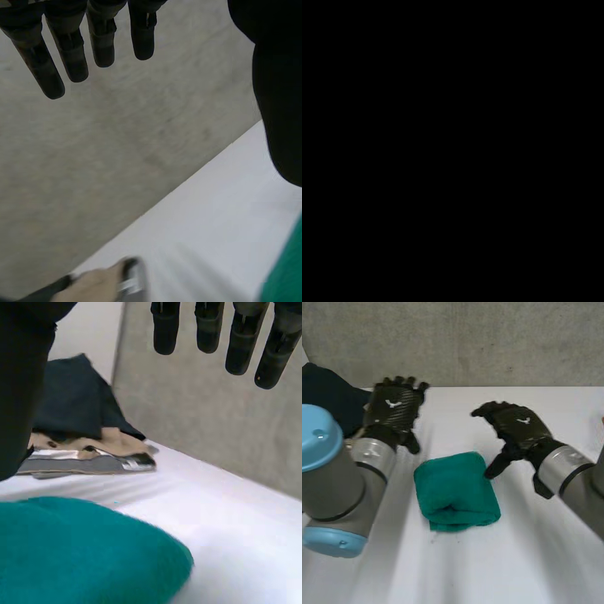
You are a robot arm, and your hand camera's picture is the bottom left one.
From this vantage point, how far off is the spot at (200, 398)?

73.5 centimeters

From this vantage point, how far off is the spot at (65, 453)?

50.4 centimeters

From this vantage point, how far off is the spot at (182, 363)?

76.1 centimeters

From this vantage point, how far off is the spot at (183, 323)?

74.5 centimeters

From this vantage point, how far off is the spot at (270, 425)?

62.4 centimeters

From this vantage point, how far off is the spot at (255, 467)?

65.8 centimeters

